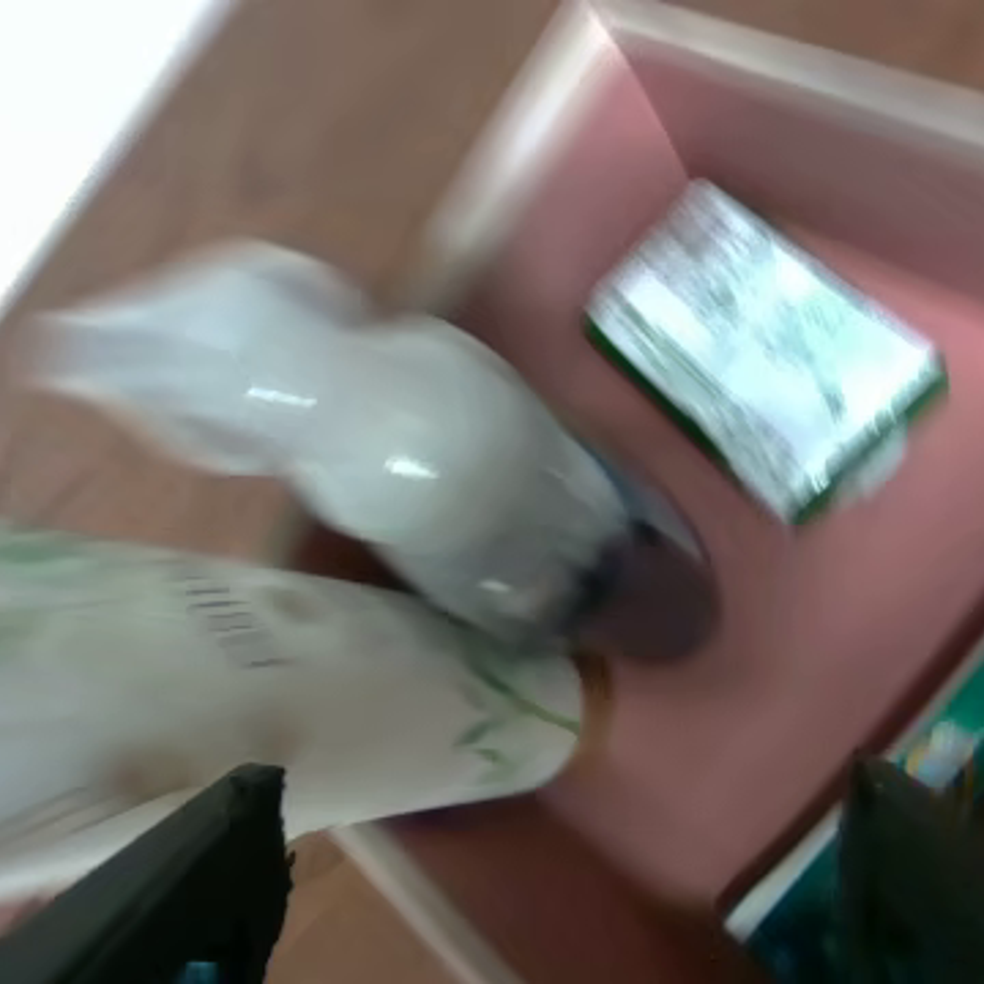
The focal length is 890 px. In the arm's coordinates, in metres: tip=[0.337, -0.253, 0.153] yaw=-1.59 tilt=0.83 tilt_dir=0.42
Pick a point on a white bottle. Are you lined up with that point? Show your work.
White bottle: at (236, 353)
Where the gripper would land, going straight down: (793, 773)
Error right in the image ≈ -0.049 m
Error up in the image ≈ 0.061 m
Image right, in the arm's axes = (cos(yaw), sin(yaw)) = (cos(-1.59), sin(-1.59)) = (-0.019, -1.000)
Image up, in the arm's axes = (-sin(yaw), cos(yaw)) = (1.000, -0.019)
Move = error right · image right + error up · image up = -0.049 · (-0.019, -1.000) + 0.061 · (1.000, -0.019) = (0.062, 0.048) m
New position = tip + move = (0.337, -0.253) + (0.062, 0.048) = (0.399, -0.205) m
Distance to move = √(0.062² + 0.048²) = 0.078 m
Lined up (within 0.02 m)? 0.078 ≥ 0.02, so no
